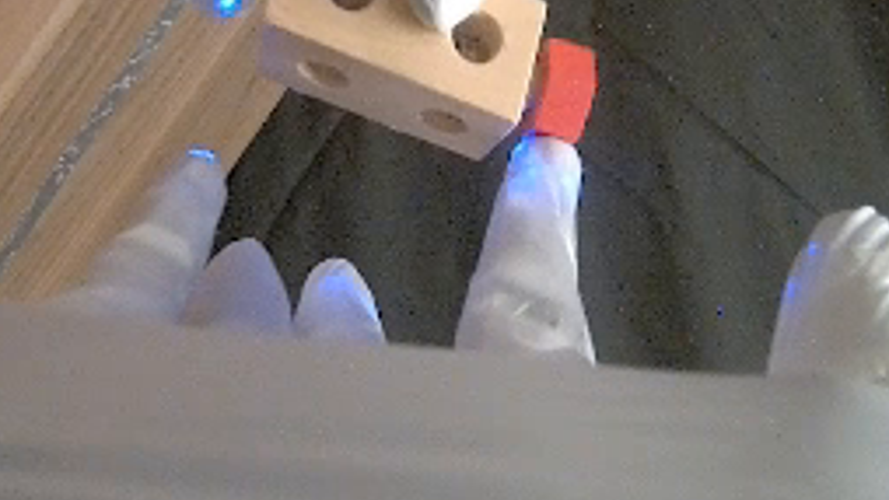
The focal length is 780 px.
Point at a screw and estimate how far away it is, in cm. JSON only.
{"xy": [558, 96], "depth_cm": 18.3}
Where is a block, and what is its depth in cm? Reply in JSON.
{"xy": [407, 22], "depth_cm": 17.6}
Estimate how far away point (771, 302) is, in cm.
69.8
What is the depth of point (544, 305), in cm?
13.2
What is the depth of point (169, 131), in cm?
50.4
